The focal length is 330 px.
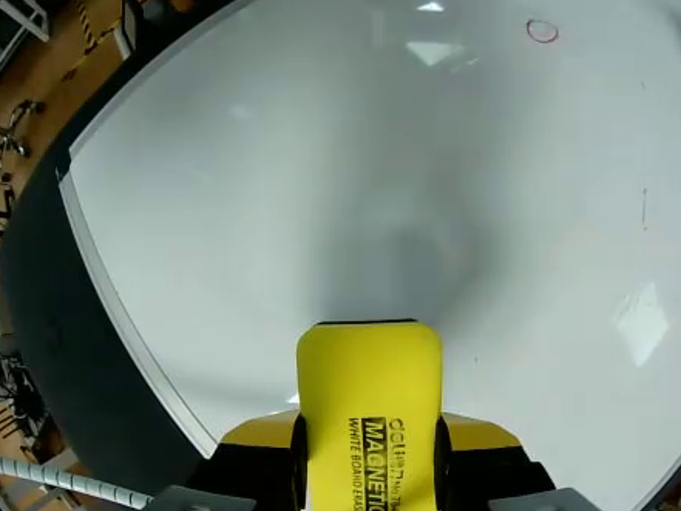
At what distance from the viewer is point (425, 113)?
0.571 ft

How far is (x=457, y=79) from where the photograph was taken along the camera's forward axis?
17.4 centimetres

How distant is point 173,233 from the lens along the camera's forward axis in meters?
0.182

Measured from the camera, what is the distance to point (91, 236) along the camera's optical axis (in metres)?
0.188

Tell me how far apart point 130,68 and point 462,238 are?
287mm

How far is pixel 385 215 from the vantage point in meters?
0.172

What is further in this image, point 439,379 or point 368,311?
point 368,311

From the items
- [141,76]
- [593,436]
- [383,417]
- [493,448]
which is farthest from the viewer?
[141,76]

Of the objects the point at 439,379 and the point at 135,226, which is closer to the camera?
the point at 439,379

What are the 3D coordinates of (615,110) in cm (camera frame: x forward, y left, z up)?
(16.3, -20.4, 11.7)

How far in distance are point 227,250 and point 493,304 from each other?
0.499 ft

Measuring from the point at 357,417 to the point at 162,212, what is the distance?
0.553 ft

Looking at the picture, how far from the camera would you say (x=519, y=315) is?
163 mm

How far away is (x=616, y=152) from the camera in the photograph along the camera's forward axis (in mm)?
162

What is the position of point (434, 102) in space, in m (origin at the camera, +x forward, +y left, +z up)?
(0.174, -0.054, 0.092)

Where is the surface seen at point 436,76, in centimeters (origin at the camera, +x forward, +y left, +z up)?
(17.5, -5.7, 11.3)

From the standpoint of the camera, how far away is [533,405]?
0.158 m

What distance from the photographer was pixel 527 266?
0.538ft

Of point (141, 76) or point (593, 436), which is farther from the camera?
point (141, 76)

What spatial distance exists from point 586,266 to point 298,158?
0.611 feet

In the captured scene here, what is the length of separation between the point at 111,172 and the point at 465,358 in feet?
0.875

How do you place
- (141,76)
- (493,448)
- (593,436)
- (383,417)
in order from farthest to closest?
(141,76), (593,436), (383,417), (493,448)

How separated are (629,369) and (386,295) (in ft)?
0.620
